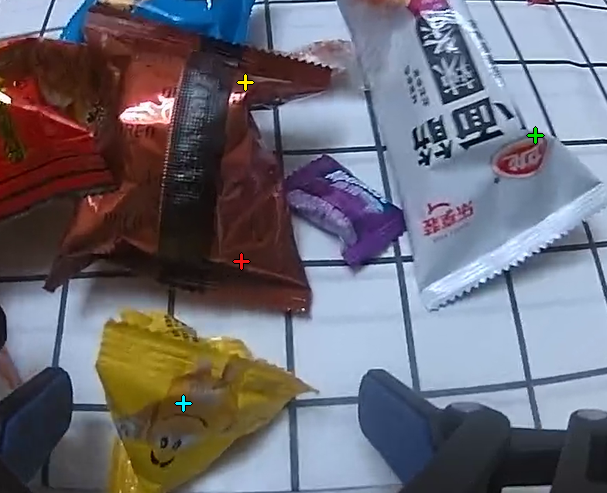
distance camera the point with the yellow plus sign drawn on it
15.7 cm
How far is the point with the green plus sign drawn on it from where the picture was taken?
16.3 cm
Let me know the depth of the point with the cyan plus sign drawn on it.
12.2 cm
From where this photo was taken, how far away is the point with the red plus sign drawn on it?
16.5 cm
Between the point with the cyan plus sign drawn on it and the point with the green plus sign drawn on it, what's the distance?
12.5 cm
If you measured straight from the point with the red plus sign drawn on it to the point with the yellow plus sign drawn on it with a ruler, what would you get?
5.1 cm
